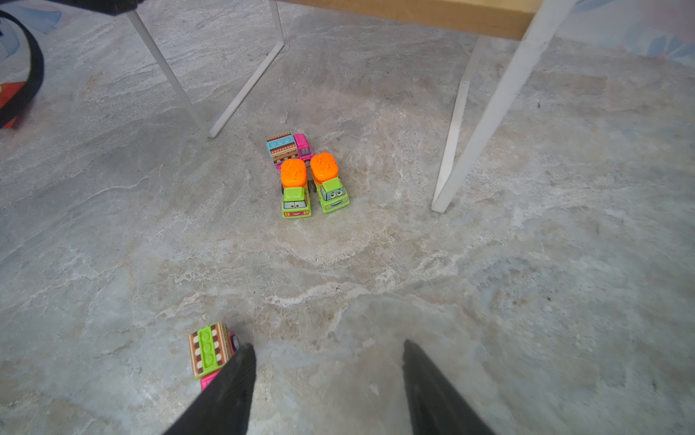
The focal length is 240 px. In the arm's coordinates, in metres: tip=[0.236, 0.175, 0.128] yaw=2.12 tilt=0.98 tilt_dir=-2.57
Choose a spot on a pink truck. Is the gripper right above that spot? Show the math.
Pink truck: at (289, 147)
Where the gripper would land: (333, 359)
Error right in the picture ≈ -0.042 m
Error up in the picture ≈ 0.184 m
Picture right, in the arm's axes = (cos(yaw), sin(yaw)) = (cos(2.12), sin(2.12)) = (-0.522, 0.853)
Picture up, in the arm's axes = (-sin(yaw), cos(yaw)) = (-0.853, -0.522)
Move = error right × picture right + error up × picture up = -0.042 × (-0.522, 0.853) + 0.184 × (-0.853, -0.522) = (-0.135, -0.132) m
Target = tip + move = (0.236, 0.175) + (-0.135, -0.132) = (0.101, 0.043) m
Length of the move = √((-0.135)² + (-0.132)²) = 0.189 m
Lined up (within 0.02 m)? 0.189 ≥ 0.02, so no
